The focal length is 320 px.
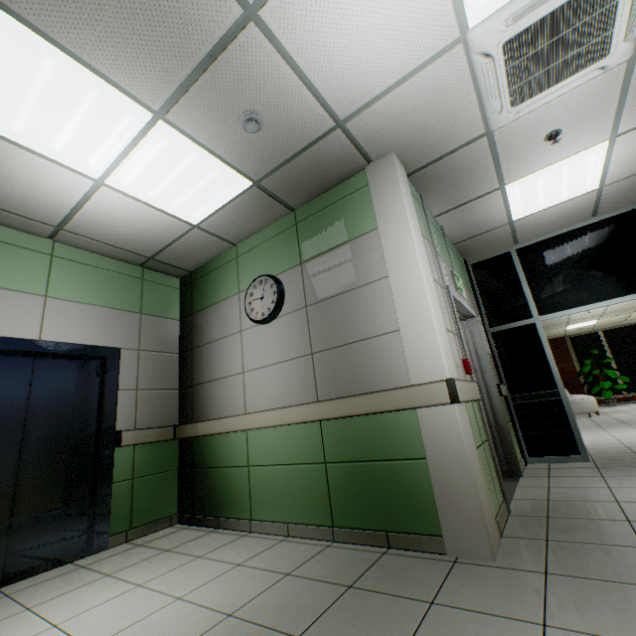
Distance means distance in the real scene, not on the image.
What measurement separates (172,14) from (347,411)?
9.63 feet

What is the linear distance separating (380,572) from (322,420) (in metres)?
1.19

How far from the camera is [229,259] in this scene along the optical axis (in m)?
4.23

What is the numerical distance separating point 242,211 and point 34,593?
12.2ft

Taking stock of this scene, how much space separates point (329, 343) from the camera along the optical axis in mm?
3061

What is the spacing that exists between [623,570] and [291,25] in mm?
3663

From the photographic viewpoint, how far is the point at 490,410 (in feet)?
13.8

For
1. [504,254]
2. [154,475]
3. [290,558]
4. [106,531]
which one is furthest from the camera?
[504,254]

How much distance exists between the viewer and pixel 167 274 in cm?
471

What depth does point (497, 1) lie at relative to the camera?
1969 millimetres

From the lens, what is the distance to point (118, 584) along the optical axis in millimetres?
2381

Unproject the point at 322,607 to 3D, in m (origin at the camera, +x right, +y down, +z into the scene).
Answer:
(0.02, 1.60, 1.75)

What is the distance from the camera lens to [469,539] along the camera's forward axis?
2104 millimetres

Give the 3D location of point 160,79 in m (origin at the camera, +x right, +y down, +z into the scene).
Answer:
(-1.06, -1.61, 2.15)

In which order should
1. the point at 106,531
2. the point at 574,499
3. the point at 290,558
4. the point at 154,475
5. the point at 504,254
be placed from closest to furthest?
the point at 290,558
the point at 574,499
the point at 106,531
the point at 154,475
the point at 504,254

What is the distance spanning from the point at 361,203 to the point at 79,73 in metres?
2.29

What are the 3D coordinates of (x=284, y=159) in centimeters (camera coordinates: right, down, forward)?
(-31, -146, 294)

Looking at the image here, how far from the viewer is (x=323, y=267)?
10.7ft

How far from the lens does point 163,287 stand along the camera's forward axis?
461 cm

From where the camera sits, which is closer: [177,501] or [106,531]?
[106,531]

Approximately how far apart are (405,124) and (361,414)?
2.51 meters

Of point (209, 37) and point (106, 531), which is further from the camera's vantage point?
point (106, 531)

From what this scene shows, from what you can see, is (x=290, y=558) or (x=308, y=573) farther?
(x=290, y=558)
